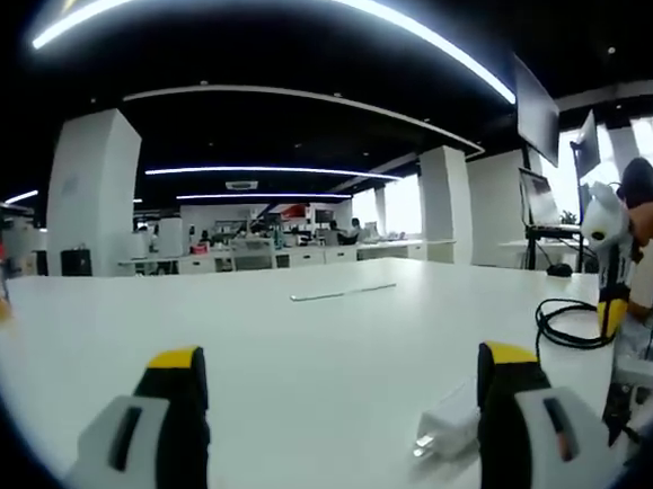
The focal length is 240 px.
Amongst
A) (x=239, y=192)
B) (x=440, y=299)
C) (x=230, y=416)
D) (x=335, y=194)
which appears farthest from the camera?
(x=335, y=194)

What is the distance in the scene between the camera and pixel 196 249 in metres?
2.655

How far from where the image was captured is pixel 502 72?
1587 mm

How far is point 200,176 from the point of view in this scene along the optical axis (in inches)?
189.38

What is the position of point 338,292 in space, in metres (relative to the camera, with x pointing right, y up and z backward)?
(0.032, -0.125, -0.614)

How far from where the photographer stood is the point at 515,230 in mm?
3769

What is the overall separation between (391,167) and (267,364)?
589.3 centimetres

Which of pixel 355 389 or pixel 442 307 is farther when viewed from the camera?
pixel 442 307

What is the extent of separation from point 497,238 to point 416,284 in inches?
196.88

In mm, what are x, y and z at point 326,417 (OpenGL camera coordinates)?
(-2, -145, -161)

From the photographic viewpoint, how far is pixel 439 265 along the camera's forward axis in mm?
914

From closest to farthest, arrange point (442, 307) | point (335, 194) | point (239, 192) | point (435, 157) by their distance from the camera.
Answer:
point (442, 307) → point (435, 157) → point (239, 192) → point (335, 194)

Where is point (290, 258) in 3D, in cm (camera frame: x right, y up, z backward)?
(-39.3, -15.3, -256.7)

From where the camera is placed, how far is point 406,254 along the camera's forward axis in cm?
316.5

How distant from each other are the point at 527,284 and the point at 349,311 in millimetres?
470

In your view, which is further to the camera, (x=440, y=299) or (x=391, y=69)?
(x=391, y=69)

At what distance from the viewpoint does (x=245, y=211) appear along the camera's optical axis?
217.53 inches

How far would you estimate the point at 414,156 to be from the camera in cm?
490.6

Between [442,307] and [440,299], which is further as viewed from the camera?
[440,299]

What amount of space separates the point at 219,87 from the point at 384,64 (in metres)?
1.885

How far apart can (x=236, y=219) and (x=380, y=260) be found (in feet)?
16.199

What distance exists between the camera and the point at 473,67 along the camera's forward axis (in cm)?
154.2

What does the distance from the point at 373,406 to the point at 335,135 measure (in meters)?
4.298
